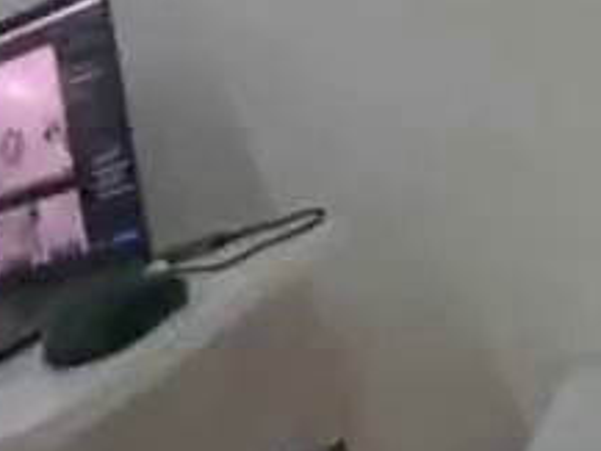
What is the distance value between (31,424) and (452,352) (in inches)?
19.09

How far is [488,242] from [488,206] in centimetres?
3.5

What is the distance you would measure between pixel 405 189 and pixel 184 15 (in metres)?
0.27

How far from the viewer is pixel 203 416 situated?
3.436 feet

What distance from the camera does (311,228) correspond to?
0.75 m

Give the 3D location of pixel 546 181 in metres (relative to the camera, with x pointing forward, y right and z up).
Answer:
(0.782, 0.218, 0.039)

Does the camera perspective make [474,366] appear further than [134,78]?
No

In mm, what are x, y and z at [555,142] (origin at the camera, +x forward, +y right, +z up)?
(768, 221, 72)

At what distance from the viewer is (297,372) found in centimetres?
97.4

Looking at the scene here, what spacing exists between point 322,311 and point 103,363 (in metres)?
0.40

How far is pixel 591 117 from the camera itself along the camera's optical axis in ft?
2.44

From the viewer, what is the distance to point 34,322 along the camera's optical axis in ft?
2.35

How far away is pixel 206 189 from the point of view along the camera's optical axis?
963 mm

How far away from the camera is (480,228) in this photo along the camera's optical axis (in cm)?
82.7

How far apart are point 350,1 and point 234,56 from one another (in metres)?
0.14

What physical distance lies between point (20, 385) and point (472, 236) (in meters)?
0.42

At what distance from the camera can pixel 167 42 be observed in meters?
0.94

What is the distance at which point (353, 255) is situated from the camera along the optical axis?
902mm

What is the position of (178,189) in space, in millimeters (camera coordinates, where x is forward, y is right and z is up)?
(978, -118, 36)

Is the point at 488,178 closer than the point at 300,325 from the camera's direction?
Yes

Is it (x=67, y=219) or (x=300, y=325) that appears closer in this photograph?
(x=67, y=219)
